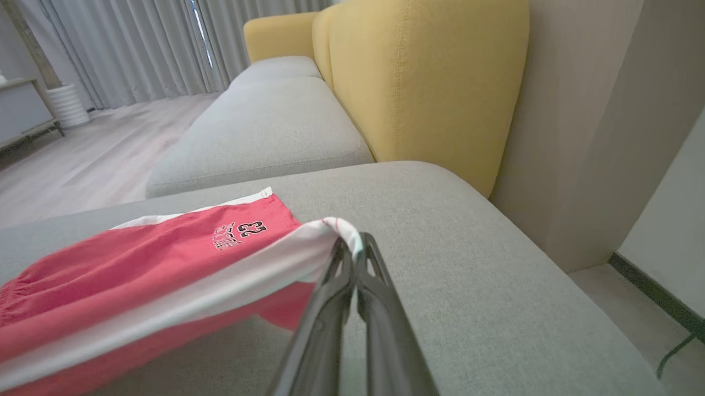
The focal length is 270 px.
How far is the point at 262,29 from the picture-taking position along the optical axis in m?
2.46

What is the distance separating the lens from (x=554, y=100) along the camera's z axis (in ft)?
1.84

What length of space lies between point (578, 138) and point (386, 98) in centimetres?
38.3

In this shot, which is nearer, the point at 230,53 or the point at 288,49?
the point at 288,49

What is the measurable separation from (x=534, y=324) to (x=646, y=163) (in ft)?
1.81

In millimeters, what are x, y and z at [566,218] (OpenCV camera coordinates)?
(471, 45, 594)

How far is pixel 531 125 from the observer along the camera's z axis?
622 millimetres

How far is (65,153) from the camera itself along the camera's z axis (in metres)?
1.94

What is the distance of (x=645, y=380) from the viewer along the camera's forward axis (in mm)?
196

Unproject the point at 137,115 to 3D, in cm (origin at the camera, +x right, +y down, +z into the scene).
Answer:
(-214.1, -82.3, 273.4)

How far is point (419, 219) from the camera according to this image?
0.36m

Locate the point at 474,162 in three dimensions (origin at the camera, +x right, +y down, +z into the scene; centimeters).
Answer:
(29.9, -8.6, 68.2)

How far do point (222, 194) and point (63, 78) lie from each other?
3.77 m

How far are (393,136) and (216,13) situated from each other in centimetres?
339.5

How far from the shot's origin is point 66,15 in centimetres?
274.8

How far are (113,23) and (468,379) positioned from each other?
424.5 centimetres

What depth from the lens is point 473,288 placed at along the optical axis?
269 mm

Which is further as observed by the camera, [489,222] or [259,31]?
[259,31]

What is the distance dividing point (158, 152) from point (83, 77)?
2.40 meters

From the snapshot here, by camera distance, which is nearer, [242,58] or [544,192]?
[544,192]

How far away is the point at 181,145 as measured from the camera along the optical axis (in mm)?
741

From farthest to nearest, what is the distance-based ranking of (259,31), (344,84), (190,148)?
(259,31)
(344,84)
(190,148)

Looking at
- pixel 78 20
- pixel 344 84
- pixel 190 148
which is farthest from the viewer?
pixel 78 20
